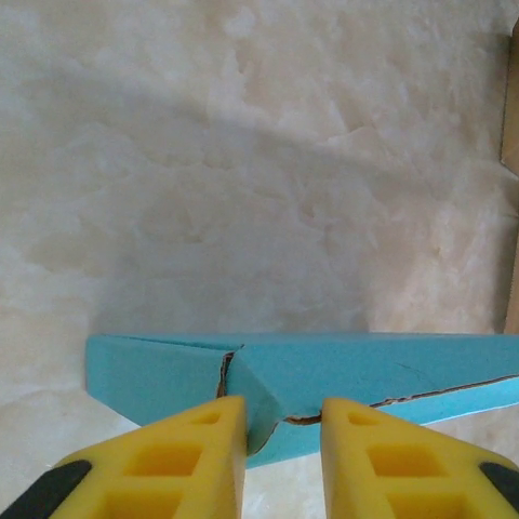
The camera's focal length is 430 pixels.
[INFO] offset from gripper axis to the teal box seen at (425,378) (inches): right 1.8, then down 0.9
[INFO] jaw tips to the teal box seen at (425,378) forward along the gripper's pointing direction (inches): 1.5
